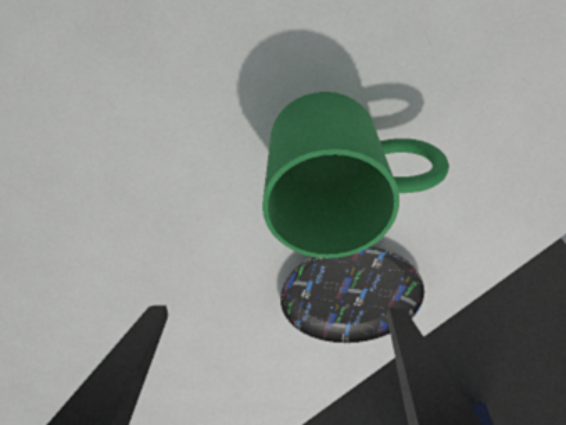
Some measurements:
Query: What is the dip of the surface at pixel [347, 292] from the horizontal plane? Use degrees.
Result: 0
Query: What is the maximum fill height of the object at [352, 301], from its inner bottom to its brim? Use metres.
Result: 0.012
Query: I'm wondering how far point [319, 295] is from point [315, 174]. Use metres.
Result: 0.139
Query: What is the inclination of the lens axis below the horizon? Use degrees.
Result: 51
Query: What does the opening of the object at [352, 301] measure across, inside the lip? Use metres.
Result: 0.132
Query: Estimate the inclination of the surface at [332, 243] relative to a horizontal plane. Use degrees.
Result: 90
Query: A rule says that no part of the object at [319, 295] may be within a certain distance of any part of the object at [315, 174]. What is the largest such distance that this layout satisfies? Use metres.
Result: 0.057
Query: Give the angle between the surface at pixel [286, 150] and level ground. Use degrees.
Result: 90
